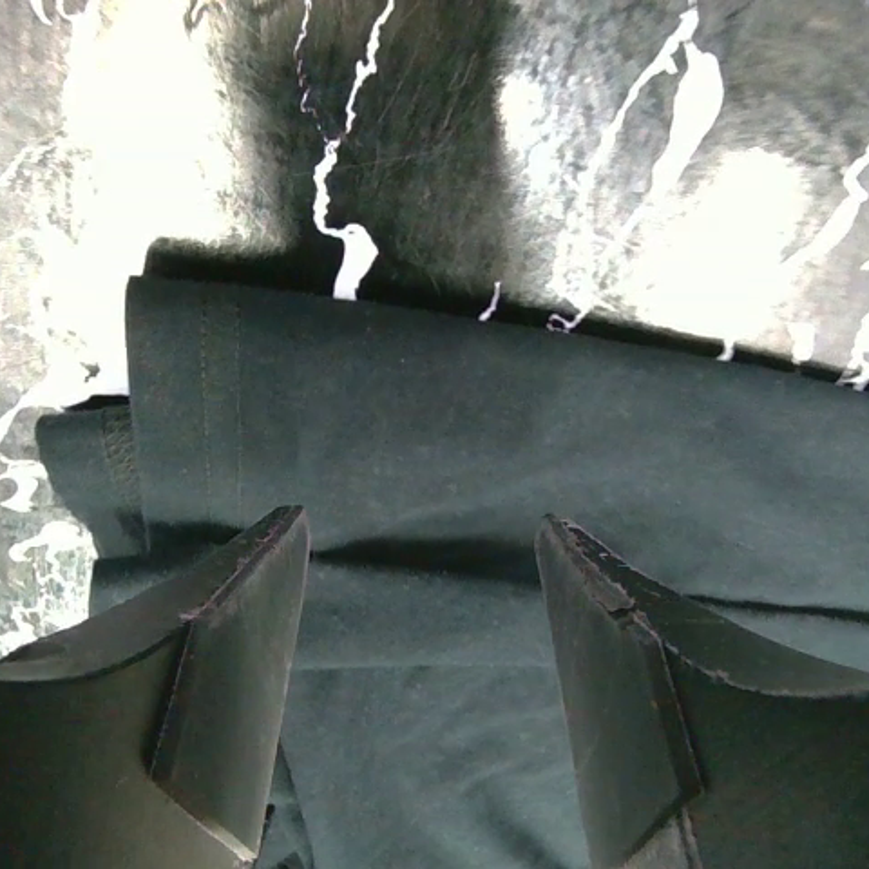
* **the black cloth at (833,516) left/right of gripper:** right
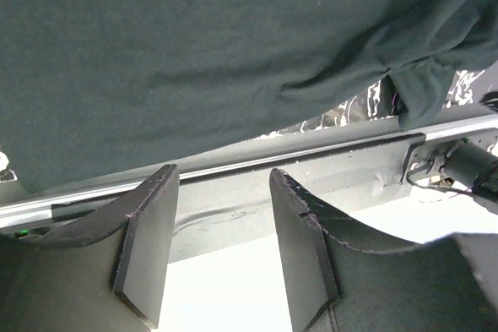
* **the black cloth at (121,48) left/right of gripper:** left
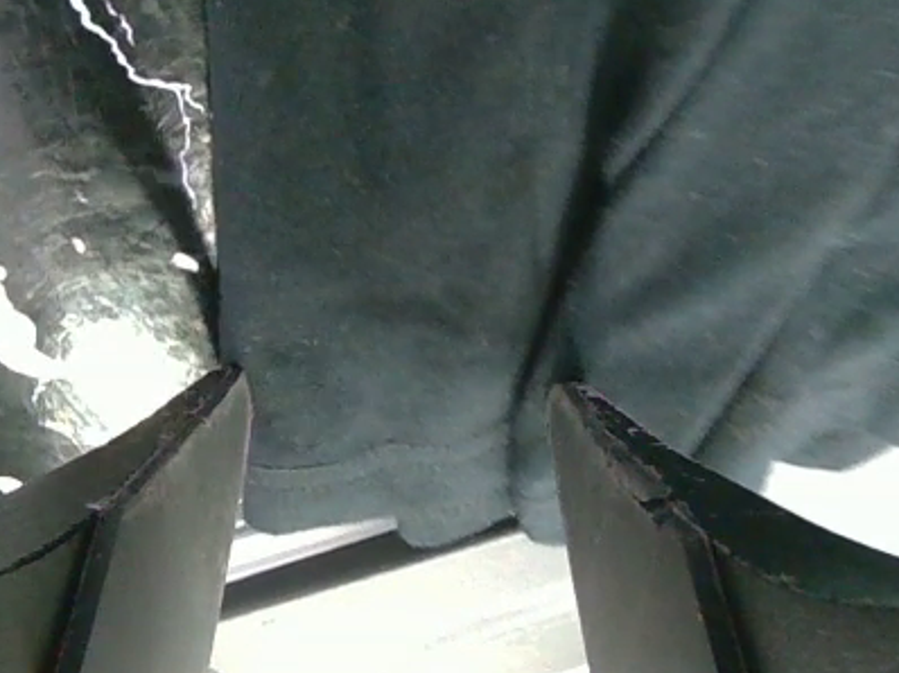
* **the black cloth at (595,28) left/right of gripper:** right
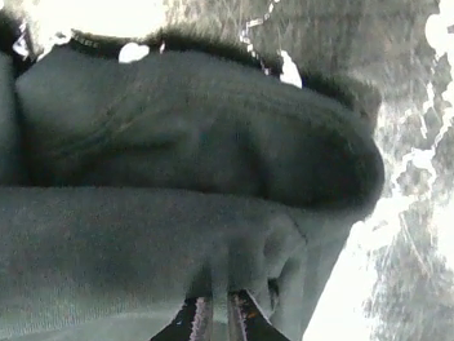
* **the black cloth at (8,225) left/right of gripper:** left
